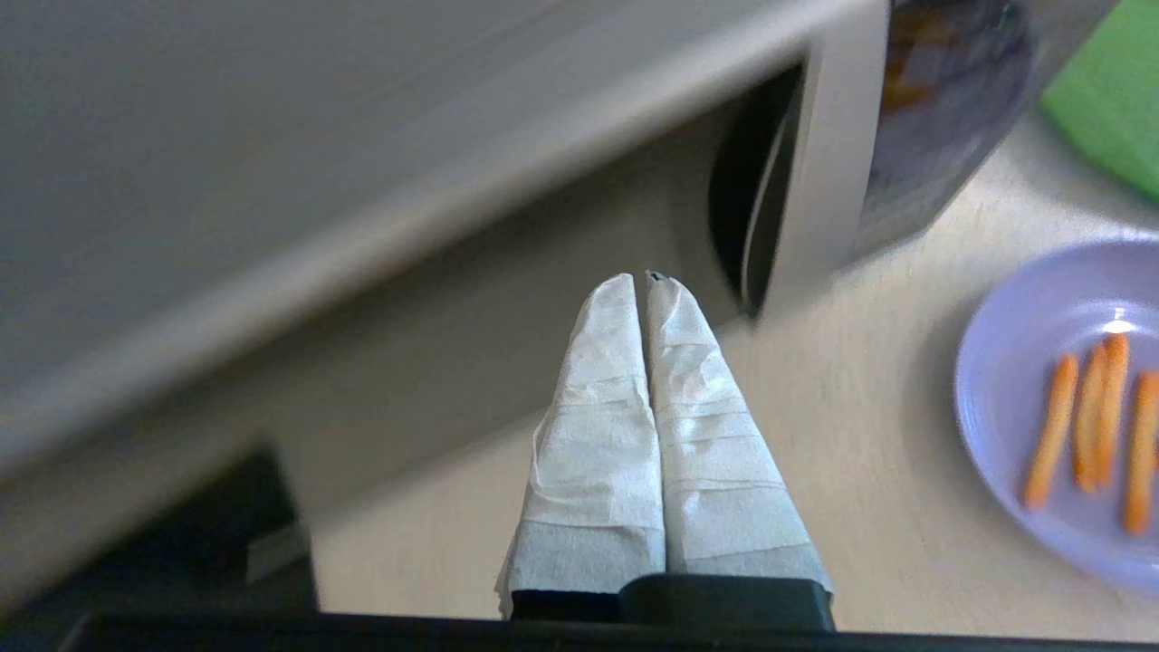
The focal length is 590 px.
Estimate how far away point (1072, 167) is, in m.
0.381
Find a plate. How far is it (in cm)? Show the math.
Pixel: (1080, 295)
Edge pixels: (1056, 253), (1056, 552)
Apparent span = 552 − 253 = 299 px
True span ≈ 17.6 cm
Depth = focal length × true span ÷ apparent span = 590 × 17.6 ÷ 299 = 34.7 cm
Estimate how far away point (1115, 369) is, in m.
0.344
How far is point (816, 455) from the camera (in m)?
0.364
